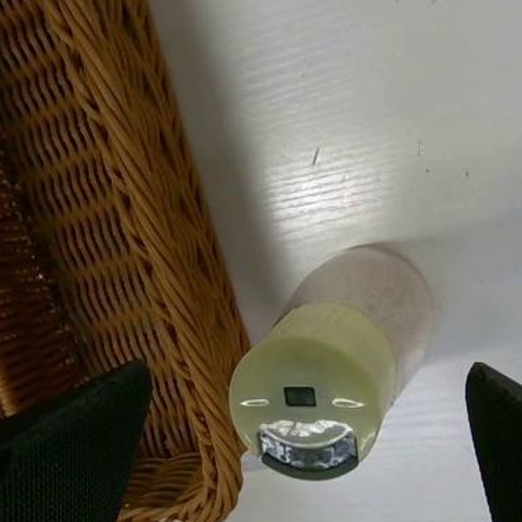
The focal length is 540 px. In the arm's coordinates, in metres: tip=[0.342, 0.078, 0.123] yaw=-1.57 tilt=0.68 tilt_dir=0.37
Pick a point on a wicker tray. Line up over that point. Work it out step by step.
Wicker tray: at (26, 83)
Where the gripper would land: (310, 368)
Offset right in the image ≈ -0.177 m
Offset up in the image ≈ 0.096 m
Image right, in the arm's axes = (cos(yaw), sin(yaw)) = (cos(-1.57), sin(-1.57)) = (0.001, -1.000)
Image up, in the arm's axes = (-sin(yaw), cos(yaw)) = (1.000, 0.001)
Move = offset right * image right + offset up * image up = -0.177 * (0.001, -1.000) + 0.096 * (1.000, 0.001) = (0.096, 0.177) m
Target = tip + move = (0.342, 0.078) + (0.096, 0.177) = (0.438, 0.255) m
Distance to move = sqrt(0.096^2 + 0.177^2) = 0.201 m
Lined up already (within 0.02 m)? 0.201 >= 0.02, so no
